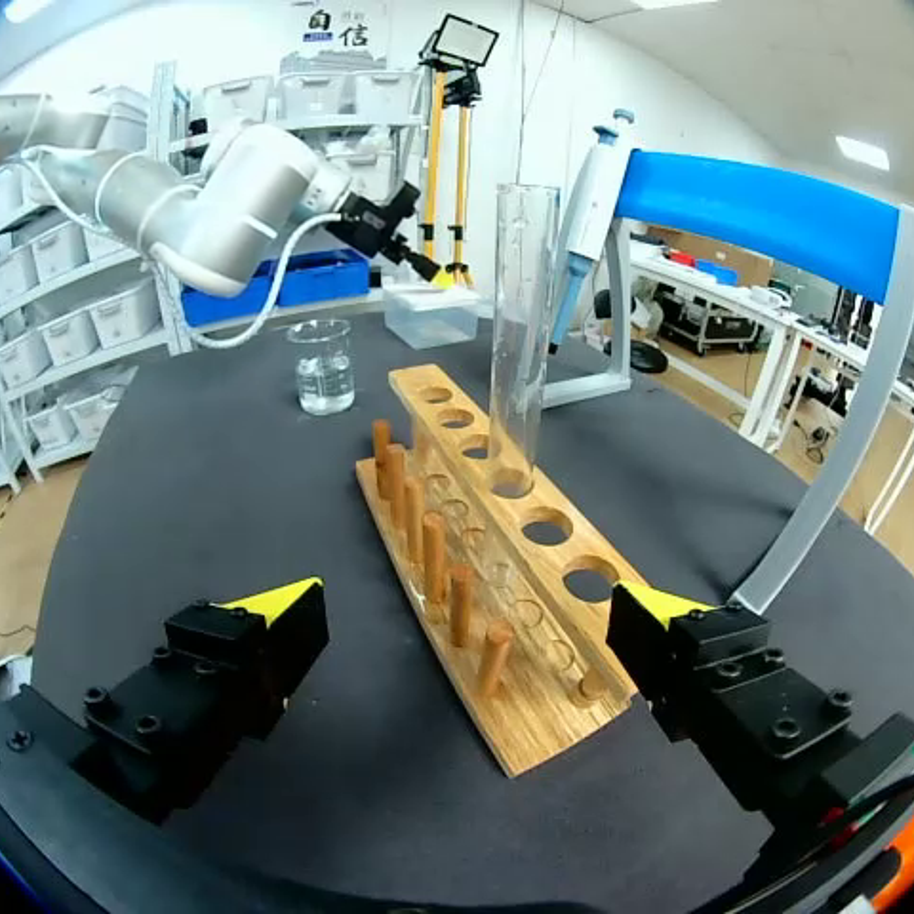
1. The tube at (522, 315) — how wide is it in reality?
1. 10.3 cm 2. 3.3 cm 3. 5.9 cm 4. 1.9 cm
4.
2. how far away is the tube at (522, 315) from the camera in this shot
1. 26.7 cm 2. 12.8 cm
2.
